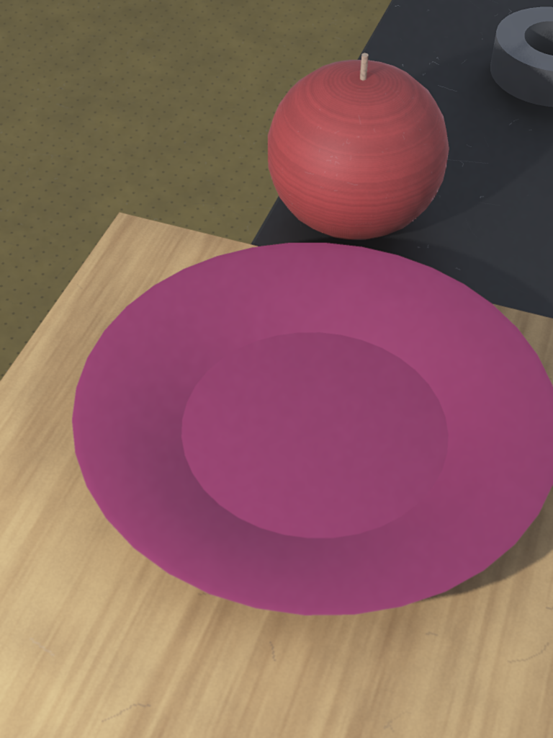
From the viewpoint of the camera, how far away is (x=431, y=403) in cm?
40.2

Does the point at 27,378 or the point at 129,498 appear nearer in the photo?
the point at 129,498

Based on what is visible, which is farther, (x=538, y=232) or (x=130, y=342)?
(x=538, y=232)

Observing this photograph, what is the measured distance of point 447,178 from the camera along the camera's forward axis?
499 mm

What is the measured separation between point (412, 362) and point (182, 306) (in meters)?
0.088

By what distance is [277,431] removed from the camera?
39.2cm

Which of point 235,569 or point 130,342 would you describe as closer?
point 235,569

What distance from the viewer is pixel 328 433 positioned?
0.392 metres

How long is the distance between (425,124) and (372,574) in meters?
0.180

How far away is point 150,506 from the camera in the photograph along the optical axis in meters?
0.359

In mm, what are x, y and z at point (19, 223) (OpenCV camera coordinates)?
(-340, -191, 1488)

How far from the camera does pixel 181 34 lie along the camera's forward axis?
1.811 metres

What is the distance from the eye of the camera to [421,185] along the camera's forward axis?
0.434m

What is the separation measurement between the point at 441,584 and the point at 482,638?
24mm

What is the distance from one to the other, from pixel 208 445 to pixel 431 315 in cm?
9.9

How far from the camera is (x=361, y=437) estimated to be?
391 millimetres

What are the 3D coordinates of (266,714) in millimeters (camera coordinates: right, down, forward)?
(-3, 100, 326)

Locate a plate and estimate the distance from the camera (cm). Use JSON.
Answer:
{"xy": [315, 429], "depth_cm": 39.3}
